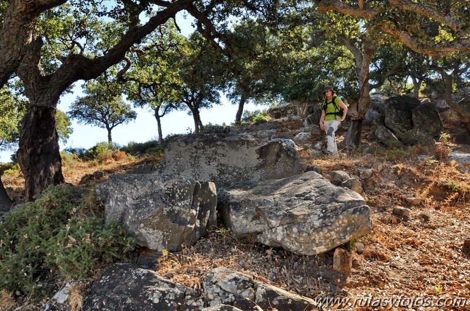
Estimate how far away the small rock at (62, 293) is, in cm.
439.1
